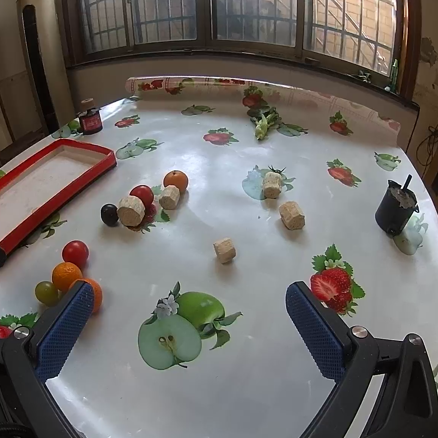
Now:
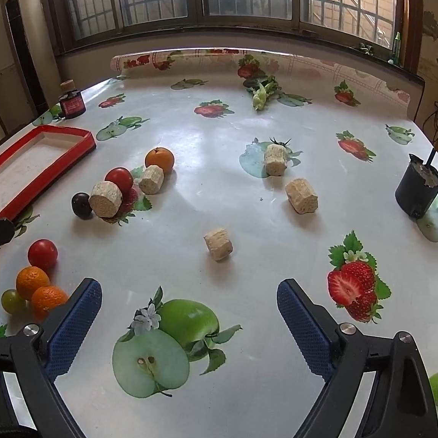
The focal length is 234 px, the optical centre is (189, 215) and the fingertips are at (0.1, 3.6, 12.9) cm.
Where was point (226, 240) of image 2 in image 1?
[231, 247]
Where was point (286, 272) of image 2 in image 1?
[277, 274]
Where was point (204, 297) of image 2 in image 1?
[213, 290]
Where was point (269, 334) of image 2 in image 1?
[264, 319]
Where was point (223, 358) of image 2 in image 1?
[227, 337]
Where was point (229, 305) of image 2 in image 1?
[232, 297]
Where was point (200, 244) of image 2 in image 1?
[210, 250]
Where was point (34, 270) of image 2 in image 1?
[70, 265]
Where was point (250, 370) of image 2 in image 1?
[249, 347]
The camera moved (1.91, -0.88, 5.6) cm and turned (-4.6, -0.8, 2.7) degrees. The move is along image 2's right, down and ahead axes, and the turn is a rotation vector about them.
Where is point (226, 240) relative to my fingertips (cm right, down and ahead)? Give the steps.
Match in image 1: (231, 247)
Lens distortion: small
Without the rotation = (231, 247) rotated by (4.6, 0.8, -2.7) degrees = (235, 226)
Shift in y = 226 - 240 = -14 px
Pixels from centre = 226 - 215 = 11 px
Depth = (focal length * move down - pixels from centre * move ahead) / shift = (234 * (-0.88) - 11 * 5.6) / (-14) = (-205.92 - 61.6) / (-14) = -267.52 / (-14) = 19.1 cm
Right of the camera = (x - centre x) * depth / focal length = (226 - 189) * 19.1 / 234 = 3.0 cm
Down from the camera = (y - centre y) * depth / focal length = (240 - 215) * 19.1 / 234 = 2.0 cm
From the fingertips = (right, down, depth) - fingertips = (3.0, 2.0, 19.1) - (0.1, 3.6, 12.9) = (2.9, -1.6, 6.2) cm
Between the fingers? no
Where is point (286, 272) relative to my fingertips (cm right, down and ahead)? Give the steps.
Match in image 1: (277, 274)
Lens distortion: too large to triangulate
Estimated depth ≈ 18.7 cm
Right of the camera ≈ 8.5 cm
Down from the camera ≈ 4.9 cm
From the fingertips = (right, down, depth) - fingertips = (8.5, 4.9, 18.7) - (0.1, 3.6, 12.9) = (8.4, 1.3, 5.8) cm
Between the fingers? no
